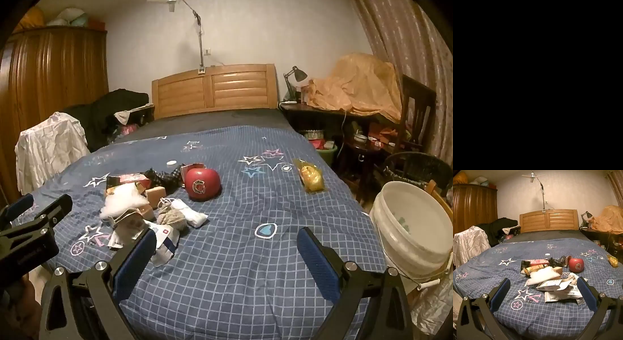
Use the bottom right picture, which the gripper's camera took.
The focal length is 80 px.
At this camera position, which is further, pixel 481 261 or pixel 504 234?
pixel 504 234

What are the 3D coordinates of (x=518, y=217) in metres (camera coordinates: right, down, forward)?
(-0.565, -1.045, 2.051)

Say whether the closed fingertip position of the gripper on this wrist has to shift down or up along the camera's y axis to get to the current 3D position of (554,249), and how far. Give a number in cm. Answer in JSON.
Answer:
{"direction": "up", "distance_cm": 8.4}

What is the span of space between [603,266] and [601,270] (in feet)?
0.148

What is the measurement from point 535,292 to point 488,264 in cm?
47.9

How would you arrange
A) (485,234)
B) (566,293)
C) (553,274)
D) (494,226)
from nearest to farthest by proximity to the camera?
1. (566,293)
2. (553,274)
3. (485,234)
4. (494,226)

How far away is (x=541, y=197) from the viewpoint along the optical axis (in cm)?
168.7

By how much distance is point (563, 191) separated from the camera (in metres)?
1.493

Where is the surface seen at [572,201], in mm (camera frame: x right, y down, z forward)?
(825, -1345, 1536)

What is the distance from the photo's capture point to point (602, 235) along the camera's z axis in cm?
106.3

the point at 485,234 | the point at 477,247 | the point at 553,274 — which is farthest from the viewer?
the point at 485,234

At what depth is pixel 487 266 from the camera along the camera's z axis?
1.713ft

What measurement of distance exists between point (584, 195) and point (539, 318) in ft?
7.790

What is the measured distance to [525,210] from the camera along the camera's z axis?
192.3 cm

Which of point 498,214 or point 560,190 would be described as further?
point 498,214

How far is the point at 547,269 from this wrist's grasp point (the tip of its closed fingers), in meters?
0.173

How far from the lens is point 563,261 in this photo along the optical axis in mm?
400

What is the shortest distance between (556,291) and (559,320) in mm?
90

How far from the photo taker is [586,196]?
1.365 metres

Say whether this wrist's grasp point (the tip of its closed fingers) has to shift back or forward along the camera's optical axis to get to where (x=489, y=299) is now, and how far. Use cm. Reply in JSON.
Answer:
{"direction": "back", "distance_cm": 6.9}

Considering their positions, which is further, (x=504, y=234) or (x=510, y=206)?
(x=510, y=206)

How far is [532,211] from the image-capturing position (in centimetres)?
188.9

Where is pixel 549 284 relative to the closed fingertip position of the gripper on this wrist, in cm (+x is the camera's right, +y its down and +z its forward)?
(2.6, 6.0, 12.4)

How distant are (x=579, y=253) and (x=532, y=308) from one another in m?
0.494

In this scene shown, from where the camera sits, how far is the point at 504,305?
0.215m

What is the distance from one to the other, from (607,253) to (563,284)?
560 mm

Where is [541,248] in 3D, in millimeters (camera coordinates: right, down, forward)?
(33, -63, 777)
